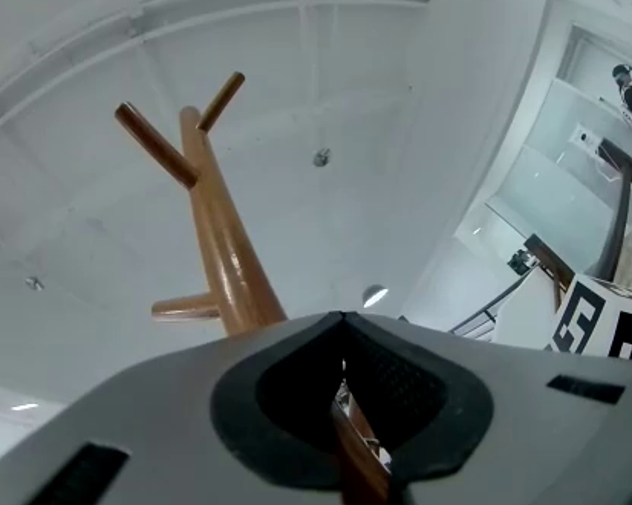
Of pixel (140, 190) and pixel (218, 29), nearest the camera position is pixel (218, 29).
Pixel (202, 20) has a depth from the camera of 1.1 m.
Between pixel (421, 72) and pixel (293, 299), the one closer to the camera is pixel (421, 72).
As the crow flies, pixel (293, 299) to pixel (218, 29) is 4.7 m.
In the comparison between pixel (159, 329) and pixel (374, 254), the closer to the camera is pixel (159, 329).
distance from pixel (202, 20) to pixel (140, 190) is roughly 1.7 m
